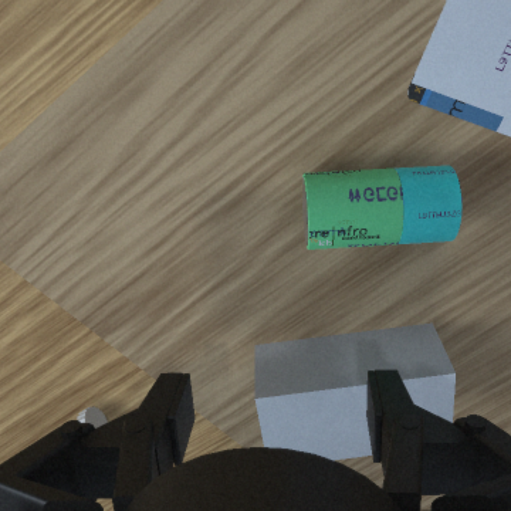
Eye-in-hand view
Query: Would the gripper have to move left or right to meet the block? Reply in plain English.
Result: Right.
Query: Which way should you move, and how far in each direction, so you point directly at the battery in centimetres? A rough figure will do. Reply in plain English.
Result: Move 3 cm to the right and 4 cm up.
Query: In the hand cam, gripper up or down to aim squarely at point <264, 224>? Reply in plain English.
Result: Up in the wrist-cam view.
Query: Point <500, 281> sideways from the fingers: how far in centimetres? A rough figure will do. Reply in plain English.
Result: Just about 9 cm to the right.
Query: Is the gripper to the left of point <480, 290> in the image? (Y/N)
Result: Y
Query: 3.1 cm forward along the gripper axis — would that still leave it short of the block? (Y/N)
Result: Y
